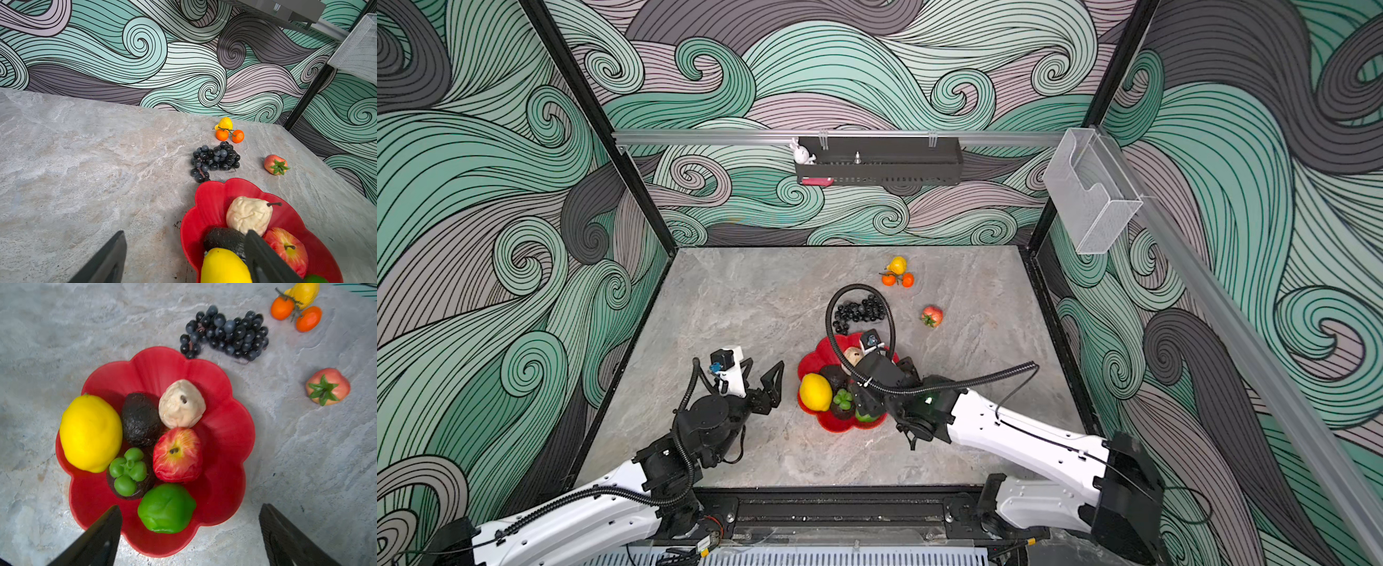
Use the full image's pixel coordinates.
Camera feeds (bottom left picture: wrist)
Question: What is the Euclidean distance between the loose red fruit @ (327,385) and the lime @ (166,508)?
1: 29.6 centimetres
2: 50.3 centimetres
Answer: 1

Question: Which one is more in the foreground, the lime @ (166,508) or the loose red fruit @ (327,385)?
1: the loose red fruit
2: the lime
Answer: 2

Question: Give me the range from the camera to the table @ (31,344).
1: 29.8 centimetres
2: 15.6 centimetres
Answer: 1

Question: What's the camera depth reading for the fruit bowl @ (226,429)?
1: 63.7 centimetres
2: 15.1 centimetres
3: 39.4 centimetres
4: 24.4 centimetres
Answer: 4

Question: The spot at pixel (12,523) — depth?
1: 22.0 centimetres
2: 11.3 centimetres
Answer: 1

Question: Tell me how far into the scene the spot at pixel (345,539) sits, measured from the camera.
1: 69.1 centimetres
2: 40.4 centimetres
3: 23.6 centimetres
Answer: 3

Question: Give me the direct distance from the table @ (31,344) to the fruit bowl @ (226,429).
1: 60.0 centimetres
2: 39.0 centimetres
Answer: 2

